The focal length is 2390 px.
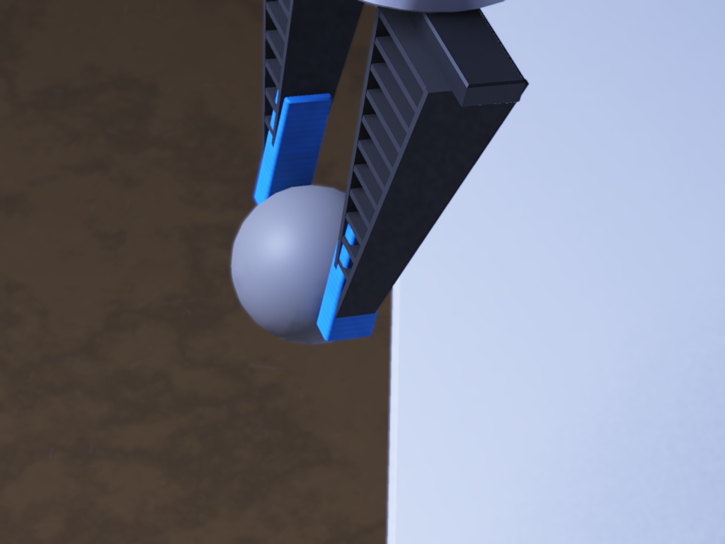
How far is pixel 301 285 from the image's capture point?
57.9 centimetres

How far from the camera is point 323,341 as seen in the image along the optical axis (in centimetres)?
59.4

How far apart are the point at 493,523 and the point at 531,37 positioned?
10.28 inches

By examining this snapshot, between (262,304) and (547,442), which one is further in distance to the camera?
(547,442)

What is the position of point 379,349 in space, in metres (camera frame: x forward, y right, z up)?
(1.833, 0.013, -0.059)

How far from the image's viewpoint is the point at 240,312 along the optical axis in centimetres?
186.2

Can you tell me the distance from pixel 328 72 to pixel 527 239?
0.908ft

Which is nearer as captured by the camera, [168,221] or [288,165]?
[288,165]

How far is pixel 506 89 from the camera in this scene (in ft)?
1.623

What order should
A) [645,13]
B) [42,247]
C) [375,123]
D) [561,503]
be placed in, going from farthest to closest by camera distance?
[42,247], [645,13], [561,503], [375,123]

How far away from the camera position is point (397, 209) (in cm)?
53.5

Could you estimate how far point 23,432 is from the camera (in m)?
1.758

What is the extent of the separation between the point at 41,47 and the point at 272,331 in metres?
1.562

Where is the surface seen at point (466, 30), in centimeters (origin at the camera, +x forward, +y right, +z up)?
(50.4, 2.2, 5.1)

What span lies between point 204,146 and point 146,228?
0.115 m

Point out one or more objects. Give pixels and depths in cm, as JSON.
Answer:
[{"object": "ball", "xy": [288, 260], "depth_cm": 57.9}]

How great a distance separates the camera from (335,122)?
6.711 feet

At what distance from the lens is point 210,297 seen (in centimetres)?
187.4
